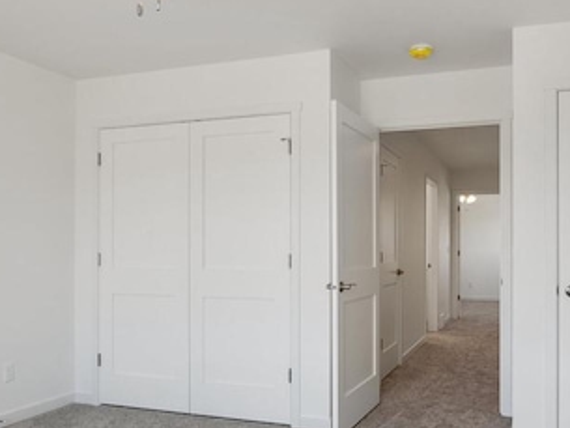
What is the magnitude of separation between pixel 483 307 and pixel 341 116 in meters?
8.36

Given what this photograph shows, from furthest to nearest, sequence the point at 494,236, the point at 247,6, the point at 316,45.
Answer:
the point at 494,236, the point at 316,45, the point at 247,6

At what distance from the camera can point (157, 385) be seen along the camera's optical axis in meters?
3.88

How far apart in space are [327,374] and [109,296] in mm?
1739

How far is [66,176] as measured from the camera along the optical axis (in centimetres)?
419

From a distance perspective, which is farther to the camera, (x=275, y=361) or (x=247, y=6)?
(x=275, y=361)

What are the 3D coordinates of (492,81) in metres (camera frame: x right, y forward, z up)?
(1.39, 3.73, 0.87)

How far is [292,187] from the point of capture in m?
3.61

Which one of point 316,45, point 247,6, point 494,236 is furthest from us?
point 494,236

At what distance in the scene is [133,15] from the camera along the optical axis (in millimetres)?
3145

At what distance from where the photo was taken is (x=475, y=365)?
5228mm

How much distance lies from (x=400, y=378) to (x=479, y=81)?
8.43 feet

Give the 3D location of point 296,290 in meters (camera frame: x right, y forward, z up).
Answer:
(0.08, 3.54, -0.50)

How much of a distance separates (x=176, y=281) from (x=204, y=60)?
1.49 m

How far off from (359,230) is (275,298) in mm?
709

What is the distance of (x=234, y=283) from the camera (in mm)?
3714

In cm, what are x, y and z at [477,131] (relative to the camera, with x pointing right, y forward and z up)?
(209, 598, 87)

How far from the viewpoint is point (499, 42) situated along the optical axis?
329cm

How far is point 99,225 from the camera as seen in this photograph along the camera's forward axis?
164 inches

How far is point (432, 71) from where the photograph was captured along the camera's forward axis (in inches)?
152

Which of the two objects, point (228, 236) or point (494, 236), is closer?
point (228, 236)

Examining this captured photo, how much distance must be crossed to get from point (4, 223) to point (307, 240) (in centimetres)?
196

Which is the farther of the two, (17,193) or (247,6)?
(17,193)
